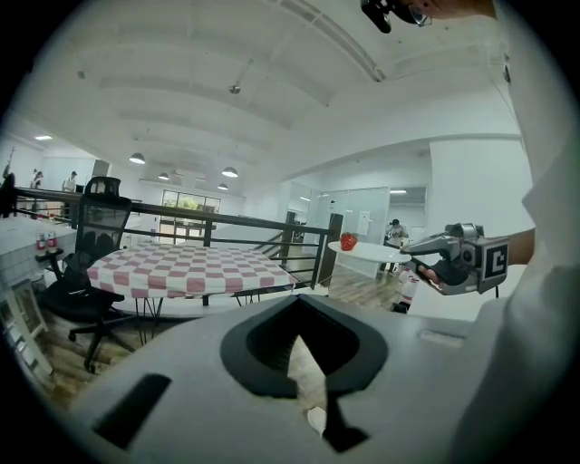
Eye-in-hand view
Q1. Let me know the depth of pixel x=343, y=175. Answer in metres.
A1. approximately 4.45 m

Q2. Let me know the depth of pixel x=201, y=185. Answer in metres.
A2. approximately 5.77 m

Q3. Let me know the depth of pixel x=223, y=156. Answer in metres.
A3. approximately 4.89 m

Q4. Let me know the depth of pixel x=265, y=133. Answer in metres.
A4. approximately 3.76 m

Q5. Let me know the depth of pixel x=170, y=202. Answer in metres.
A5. approximately 5.62 m

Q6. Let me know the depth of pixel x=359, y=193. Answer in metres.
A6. approximately 4.02 m

